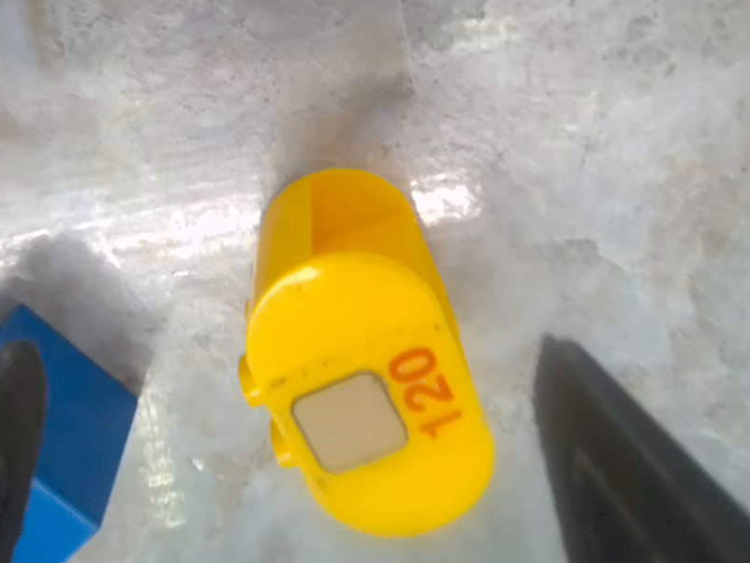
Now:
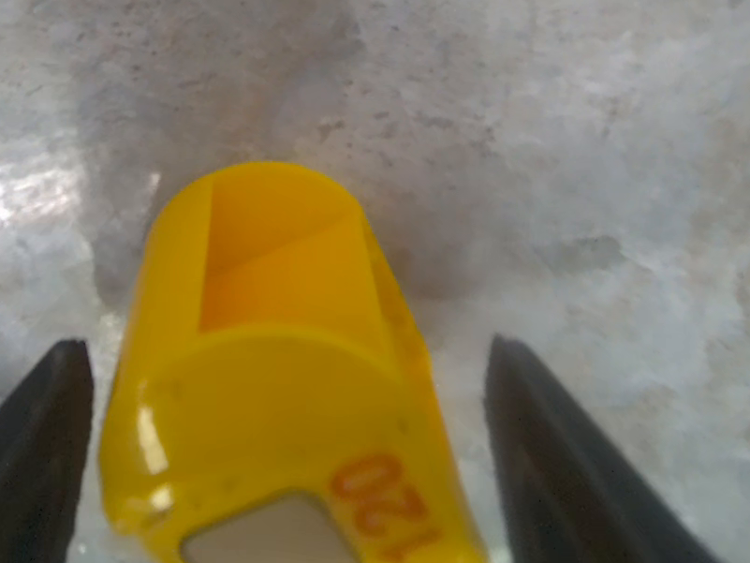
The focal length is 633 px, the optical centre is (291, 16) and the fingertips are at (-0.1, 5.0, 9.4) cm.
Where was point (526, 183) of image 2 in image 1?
[527, 195]
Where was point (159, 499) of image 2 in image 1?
[281, 370]
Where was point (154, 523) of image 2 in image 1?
[276, 386]
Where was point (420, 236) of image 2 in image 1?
[453, 231]
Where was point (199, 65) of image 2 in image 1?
[306, 100]
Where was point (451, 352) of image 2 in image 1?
[477, 323]
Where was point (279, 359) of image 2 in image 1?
[361, 275]
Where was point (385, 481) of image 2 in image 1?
[425, 368]
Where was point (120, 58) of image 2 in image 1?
[256, 93]
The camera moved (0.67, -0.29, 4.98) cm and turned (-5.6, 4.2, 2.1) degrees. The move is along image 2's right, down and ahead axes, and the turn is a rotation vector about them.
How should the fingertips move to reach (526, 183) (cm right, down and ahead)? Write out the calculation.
Same point in image 1: (527, 195)
Lens distortion: small, but non-square pixels can throw off triangulation
Depth ≈ 10.1 cm
Right of the camera ≈ 3.8 cm
Down from the camera ≈ 2.5 cm
From the fingertips = (right, down, depth) - fingertips = (3.8, 2.5, 10.1) - (-0.1, 5.0, 9.4) = (3.9, -2.5, 0.7) cm
Would the fingertips close on that exact spot? no
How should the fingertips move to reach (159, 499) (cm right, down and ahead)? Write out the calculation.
Same point in image 1: (281, 370)
Lens distortion: small
Corrected for the turn = (281, 370) rotated by (5.6, -4.2, -2.1) degrees = (247, 295)
Disparity in y = 295 - 499 = -204 px
Pixels from centre = 295 - 16 = 279 px
Depth = (focal length * move down - pixels from centre * move ahead) / disparity = (633 * (-0.29) - 279 * 4.98) / (-204) = (-183.57 - 1389.42) / (-204) = -1572.99 / (-204) = 7.7 cm
Right of the camera ≈ -1.6 cm
Down from the camera ≈ 5.5 cm
From the fingertips = (right, down, depth) - fingertips = (-1.6, 5.5, 7.7) - (-0.1, 5.0, 9.4) = (-1.5, 0.5, -1.7) cm
Would the fingertips close on that exact spot? yes
